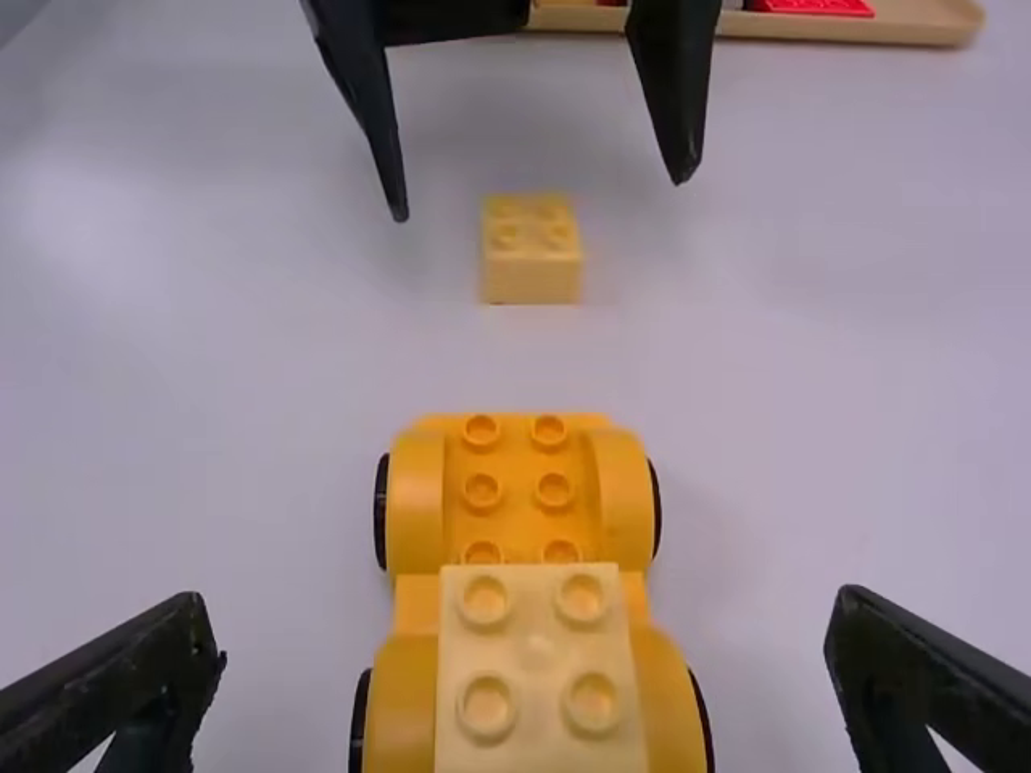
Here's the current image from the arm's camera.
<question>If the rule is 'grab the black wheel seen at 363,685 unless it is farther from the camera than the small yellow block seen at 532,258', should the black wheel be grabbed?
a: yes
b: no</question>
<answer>a</answer>
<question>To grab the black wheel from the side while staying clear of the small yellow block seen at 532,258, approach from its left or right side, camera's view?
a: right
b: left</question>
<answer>b</answer>
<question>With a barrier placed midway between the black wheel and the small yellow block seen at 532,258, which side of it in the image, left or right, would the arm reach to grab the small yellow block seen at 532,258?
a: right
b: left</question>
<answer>a</answer>
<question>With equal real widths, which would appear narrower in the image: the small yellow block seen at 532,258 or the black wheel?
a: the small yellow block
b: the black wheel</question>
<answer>a</answer>
